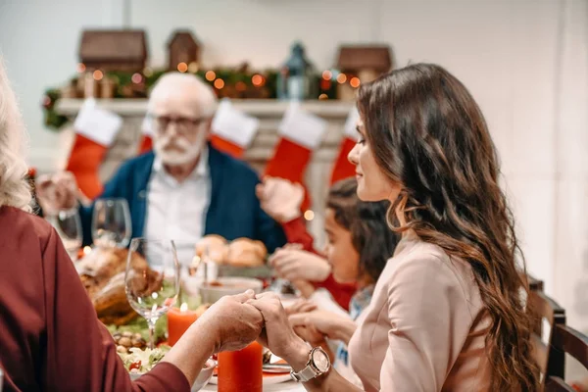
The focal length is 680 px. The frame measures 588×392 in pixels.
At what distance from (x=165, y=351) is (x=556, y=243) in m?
3.49

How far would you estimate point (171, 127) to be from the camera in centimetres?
309

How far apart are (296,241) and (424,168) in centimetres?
162

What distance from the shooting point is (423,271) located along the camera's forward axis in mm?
1103

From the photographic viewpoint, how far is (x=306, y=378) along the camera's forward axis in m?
1.17

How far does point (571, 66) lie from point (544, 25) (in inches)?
11.9

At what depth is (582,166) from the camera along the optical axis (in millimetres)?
4102

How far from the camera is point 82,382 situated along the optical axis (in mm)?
840

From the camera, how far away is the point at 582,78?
13.4 ft

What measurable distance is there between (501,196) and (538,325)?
1.57ft

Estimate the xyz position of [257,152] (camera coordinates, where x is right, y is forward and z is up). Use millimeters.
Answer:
(-229, 4223, 272)

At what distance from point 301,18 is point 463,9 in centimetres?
101

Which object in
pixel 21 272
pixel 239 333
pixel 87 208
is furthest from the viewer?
pixel 87 208

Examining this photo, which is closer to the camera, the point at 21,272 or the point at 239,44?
the point at 21,272

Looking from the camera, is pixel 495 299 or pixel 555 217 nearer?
pixel 495 299

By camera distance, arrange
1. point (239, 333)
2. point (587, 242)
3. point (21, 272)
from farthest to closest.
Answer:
point (587, 242) → point (239, 333) → point (21, 272)

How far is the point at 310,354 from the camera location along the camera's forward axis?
117 cm

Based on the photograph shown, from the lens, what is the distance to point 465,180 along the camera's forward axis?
1.20m

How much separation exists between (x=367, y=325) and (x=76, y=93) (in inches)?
135

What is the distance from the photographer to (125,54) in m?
4.12

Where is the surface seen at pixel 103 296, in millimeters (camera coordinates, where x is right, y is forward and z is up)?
(-420, 1495, -221)

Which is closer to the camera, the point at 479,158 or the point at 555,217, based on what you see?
the point at 479,158

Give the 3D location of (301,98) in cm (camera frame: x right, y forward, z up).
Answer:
(4, 407, 58)
